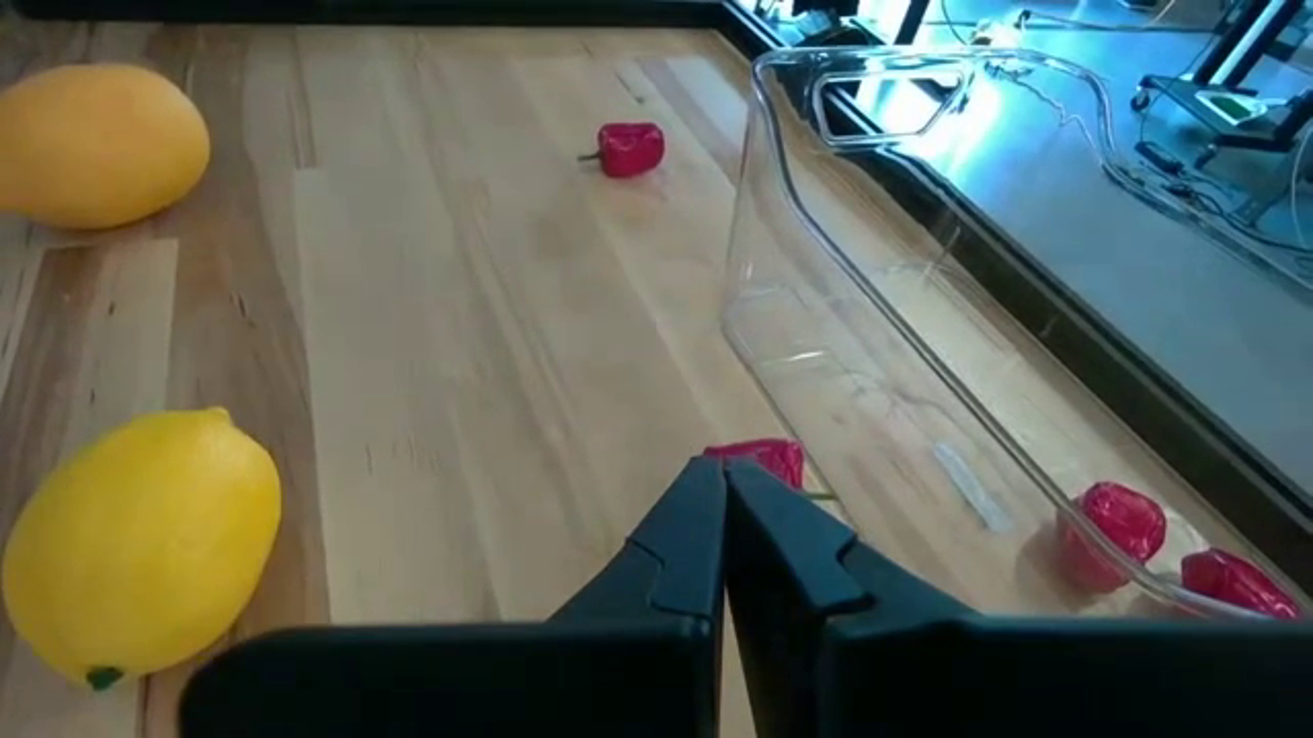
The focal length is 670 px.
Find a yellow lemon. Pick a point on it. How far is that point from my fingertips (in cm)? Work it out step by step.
Where the fingertips would meet: pixel (736, 485), depth ≈ 10.9 cm
Yellow lemon: pixel (144, 534), depth ≈ 14.8 cm
Forward = object depth − fingertip depth = 14.8 − 10.9 = 3.9 cm
Right of the fingertips ≈ -12.9 cm
Down from the fingertips ≈ 1.8 cm
Straight-line distance = √(forward² + right² + down²) = √(3.9² + (-12.9)² + 1.8²) = 13.6 cm
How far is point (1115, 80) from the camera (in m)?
3.085
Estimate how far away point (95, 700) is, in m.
0.162
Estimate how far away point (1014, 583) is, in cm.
22.9
